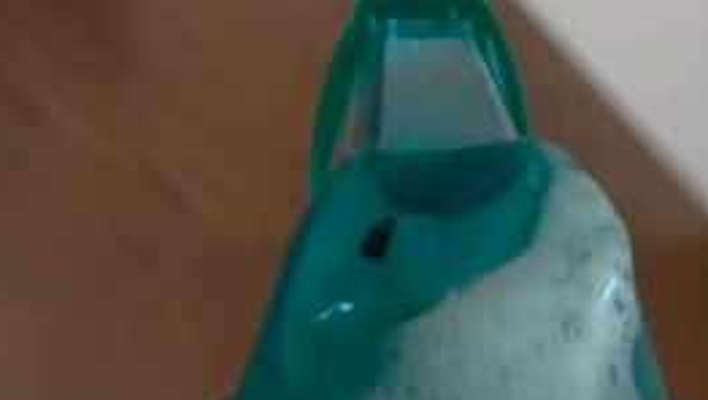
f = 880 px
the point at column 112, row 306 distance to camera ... 0.473 meters
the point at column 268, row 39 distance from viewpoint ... 0.577 meters
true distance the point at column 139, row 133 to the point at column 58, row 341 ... 0.119 meters
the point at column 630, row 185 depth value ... 0.945 meters
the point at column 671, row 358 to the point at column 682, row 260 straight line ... 0.125 meters
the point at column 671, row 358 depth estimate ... 0.969 meters
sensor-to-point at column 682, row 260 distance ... 1.029 meters
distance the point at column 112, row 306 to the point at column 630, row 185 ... 0.642 meters
